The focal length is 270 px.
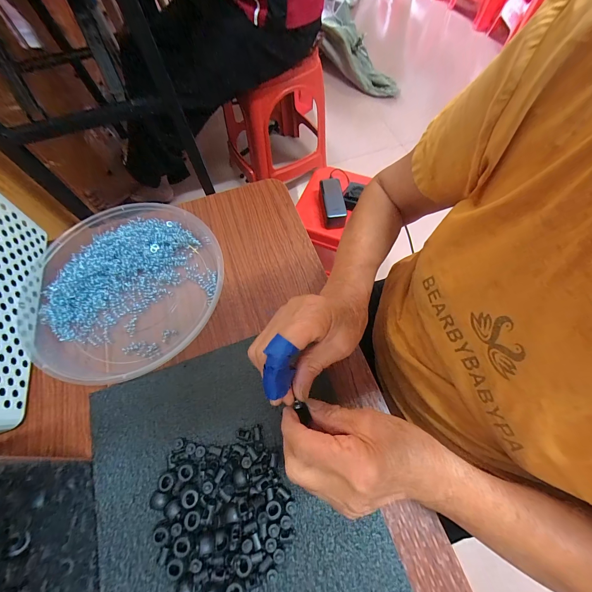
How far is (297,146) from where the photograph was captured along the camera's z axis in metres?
1.339

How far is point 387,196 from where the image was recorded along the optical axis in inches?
13.28

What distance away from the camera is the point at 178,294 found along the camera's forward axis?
351mm

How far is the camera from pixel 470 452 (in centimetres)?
27.8

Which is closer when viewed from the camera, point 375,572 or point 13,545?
point 13,545

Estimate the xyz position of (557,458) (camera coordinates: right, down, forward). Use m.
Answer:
(0.194, 0.120, 0.200)

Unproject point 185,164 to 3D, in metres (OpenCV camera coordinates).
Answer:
(-0.403, -0.480, 0.988)

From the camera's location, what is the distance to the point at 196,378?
11.81 inches

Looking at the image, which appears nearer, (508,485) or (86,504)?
(508,485)

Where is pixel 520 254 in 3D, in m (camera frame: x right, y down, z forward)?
(0.161, -0.030, 0.194)

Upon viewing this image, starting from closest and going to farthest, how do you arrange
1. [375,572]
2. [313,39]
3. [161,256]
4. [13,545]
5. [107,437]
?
[13,545] → [375,572] → [107,437] → [161,256] → [313,39]

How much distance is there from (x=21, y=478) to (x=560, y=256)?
40.0cm

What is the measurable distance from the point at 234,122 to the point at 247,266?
98.9 cm

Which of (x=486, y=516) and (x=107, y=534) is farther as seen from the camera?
(x=107, y=534)

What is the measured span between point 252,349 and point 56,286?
0.292 metres

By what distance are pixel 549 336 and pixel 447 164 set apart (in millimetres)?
165

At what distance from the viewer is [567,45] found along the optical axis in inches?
6.08

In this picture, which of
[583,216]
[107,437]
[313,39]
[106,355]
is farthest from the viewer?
[313,39]

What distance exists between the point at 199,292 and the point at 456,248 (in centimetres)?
29.2

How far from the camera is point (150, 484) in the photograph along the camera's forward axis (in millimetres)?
260

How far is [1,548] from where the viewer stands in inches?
6.76

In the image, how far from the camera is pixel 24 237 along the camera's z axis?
1.134 ft

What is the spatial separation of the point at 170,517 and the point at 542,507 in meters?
0.302
